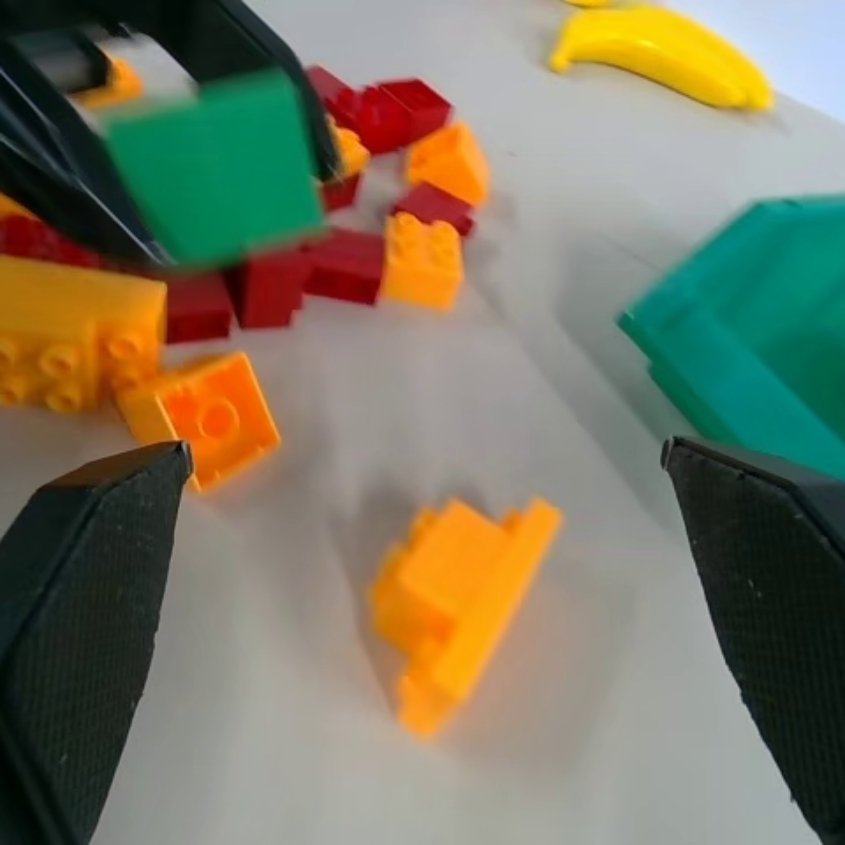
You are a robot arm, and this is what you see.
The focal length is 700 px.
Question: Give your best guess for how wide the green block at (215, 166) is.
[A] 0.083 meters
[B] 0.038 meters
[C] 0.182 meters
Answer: B

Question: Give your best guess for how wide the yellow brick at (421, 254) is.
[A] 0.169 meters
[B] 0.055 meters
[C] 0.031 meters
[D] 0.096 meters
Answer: C

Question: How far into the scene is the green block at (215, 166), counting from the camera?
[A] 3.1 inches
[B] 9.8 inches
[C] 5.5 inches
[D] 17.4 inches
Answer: C

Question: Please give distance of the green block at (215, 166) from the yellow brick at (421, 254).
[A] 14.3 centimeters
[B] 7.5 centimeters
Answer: A

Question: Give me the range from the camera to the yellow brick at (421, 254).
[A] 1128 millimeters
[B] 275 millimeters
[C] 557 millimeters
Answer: B

